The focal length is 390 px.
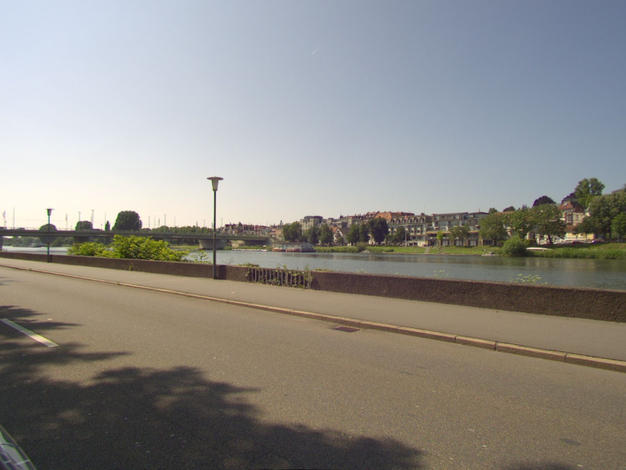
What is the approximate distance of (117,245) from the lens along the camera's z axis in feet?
71.1

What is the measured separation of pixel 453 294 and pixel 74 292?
1082cm

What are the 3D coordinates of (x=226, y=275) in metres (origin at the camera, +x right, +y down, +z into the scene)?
(-3.31, 1.51, 14.79)

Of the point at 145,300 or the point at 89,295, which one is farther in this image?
the point at 89,295

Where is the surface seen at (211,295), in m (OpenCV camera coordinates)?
(-2.87, 1.67, 10.91)

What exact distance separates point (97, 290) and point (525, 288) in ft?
40.2

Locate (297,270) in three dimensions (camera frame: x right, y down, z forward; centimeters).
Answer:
(-49, 109, 1249)

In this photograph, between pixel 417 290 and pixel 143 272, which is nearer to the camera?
pixel 417 290

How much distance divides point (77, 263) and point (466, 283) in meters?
24.5

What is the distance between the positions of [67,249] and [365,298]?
2595 centimetres

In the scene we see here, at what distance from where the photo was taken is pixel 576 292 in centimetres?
777

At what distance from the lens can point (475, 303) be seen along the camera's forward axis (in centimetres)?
893

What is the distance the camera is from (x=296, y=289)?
39.5 feet

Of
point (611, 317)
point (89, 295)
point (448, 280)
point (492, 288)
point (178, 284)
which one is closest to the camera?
point (611, 317)

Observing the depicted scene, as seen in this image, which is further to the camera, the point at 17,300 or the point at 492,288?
the point at 17,300

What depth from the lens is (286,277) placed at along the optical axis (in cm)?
1278

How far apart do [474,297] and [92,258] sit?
22.2 metres

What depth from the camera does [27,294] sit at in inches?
437

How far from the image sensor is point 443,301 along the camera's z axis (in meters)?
9.45

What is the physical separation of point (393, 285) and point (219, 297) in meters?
4.67

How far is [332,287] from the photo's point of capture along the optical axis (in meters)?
11.6

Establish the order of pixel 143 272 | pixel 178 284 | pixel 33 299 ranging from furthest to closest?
pixel 143 272, pixel 178 284, pixel 33 299

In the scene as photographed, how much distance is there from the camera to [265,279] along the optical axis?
1349 cm
